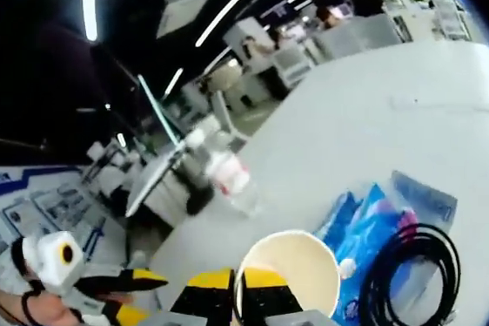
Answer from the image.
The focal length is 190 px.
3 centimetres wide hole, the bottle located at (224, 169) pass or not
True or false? false
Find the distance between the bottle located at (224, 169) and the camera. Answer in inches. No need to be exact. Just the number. 11
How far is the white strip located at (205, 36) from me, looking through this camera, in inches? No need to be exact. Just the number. 119
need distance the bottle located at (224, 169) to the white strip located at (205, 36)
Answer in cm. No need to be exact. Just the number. 423
